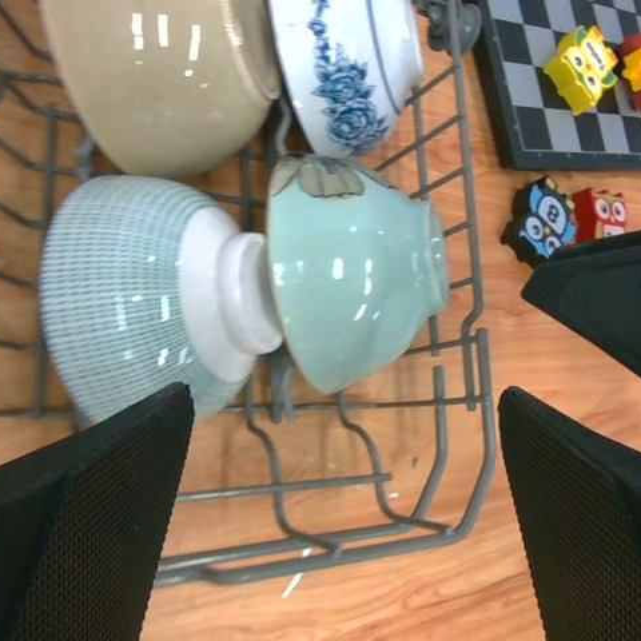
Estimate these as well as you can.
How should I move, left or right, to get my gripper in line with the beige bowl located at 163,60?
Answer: left
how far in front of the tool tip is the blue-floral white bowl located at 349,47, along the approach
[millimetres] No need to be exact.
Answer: 183 millimetres
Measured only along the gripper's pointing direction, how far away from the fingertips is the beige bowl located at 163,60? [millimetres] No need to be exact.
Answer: 132 millimetres
